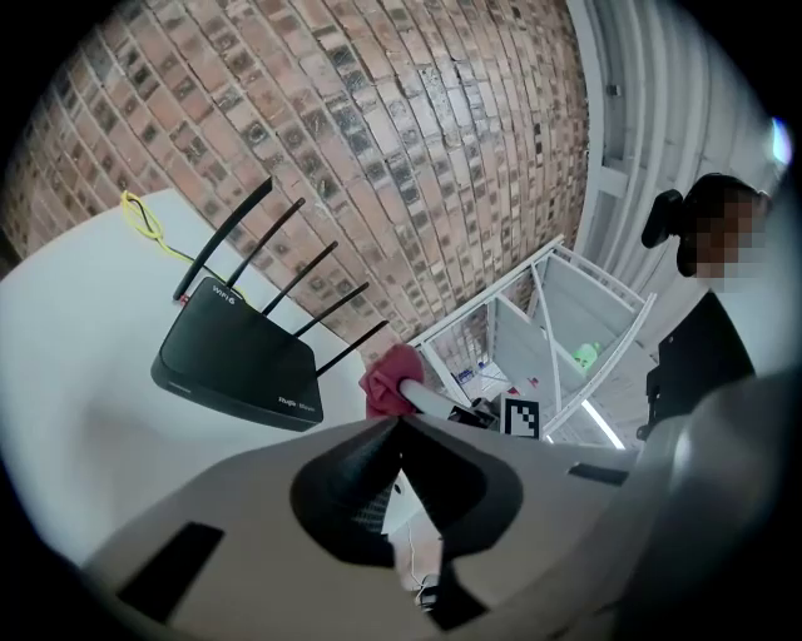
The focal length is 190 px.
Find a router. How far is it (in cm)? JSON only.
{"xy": [266, 374], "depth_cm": 23.6}
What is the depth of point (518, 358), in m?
1.06
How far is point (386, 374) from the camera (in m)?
0.25
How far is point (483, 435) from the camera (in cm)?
7.2
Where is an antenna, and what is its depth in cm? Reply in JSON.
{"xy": [266, 188], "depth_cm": 16.2}
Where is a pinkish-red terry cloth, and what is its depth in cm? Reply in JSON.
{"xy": [402, 363], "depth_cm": 25.4}
